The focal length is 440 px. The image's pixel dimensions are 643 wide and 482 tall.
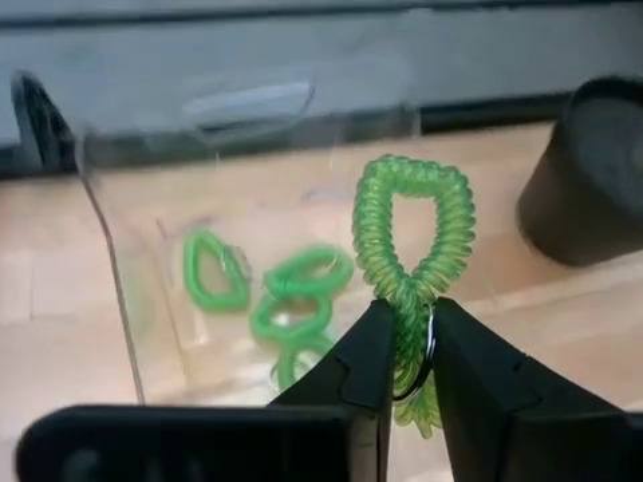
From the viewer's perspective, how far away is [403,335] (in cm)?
9.7

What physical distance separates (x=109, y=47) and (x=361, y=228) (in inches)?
64.73

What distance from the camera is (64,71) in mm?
1405

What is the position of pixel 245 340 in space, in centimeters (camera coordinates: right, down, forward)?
(-5.0, 6.6, 29.2)

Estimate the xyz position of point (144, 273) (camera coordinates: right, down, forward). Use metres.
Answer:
(-0.121, 0.023, 0.307)

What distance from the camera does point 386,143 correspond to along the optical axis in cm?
36.1

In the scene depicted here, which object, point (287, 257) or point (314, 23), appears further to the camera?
point (314, 23)

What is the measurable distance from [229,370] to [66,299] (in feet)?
0.384

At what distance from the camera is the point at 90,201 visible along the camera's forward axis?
1.070 feet

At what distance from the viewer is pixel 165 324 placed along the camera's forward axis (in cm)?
29.3

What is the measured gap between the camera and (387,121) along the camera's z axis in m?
0.357

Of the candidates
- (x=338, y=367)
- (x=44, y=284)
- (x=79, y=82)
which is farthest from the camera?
(x=79, y=82)

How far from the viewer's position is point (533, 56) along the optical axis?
1.688m

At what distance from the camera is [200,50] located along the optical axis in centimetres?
150.9

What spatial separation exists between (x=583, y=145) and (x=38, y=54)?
164.3cm

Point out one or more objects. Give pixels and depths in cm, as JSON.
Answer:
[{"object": "green spring keychain", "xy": [414, 230], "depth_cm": 34.0}]

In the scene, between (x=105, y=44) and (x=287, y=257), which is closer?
(x=287, y=257)
